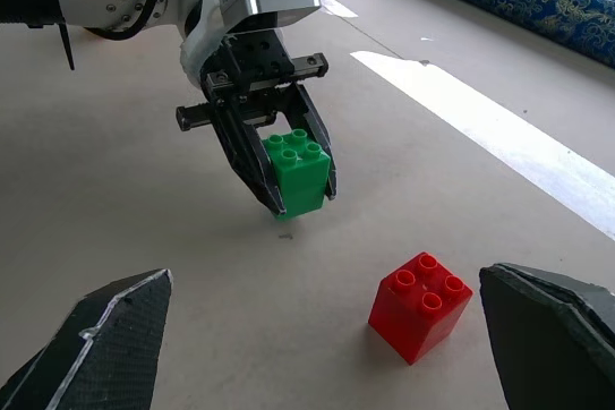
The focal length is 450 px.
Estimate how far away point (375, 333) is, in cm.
21.8
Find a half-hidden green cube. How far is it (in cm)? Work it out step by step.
Pixel: (301, 163)
Edges: (293, 131), (307, 212)
Size in pixels = √((307 - 293)² + (212 - 131)²) = 82 px
True size ≈ 4.5 cm
Distance = focal length × true size / size in pixels = 450 × 4.5 / 82 = 24.7 cm
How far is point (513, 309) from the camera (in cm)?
8.4
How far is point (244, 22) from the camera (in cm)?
21.4
